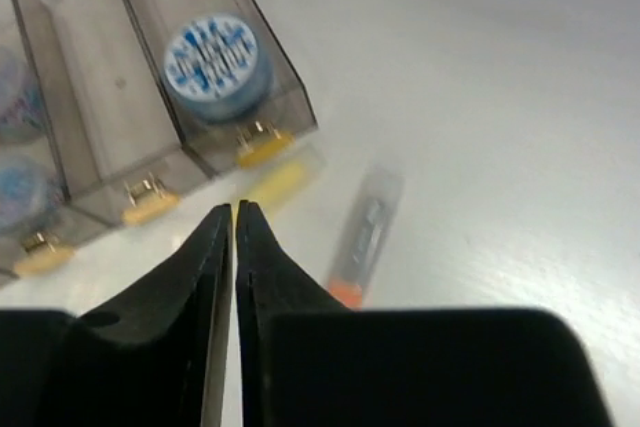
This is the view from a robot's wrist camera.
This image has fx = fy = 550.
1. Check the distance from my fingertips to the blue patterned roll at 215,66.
18.7 cm.
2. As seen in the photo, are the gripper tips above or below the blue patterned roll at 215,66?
Below.
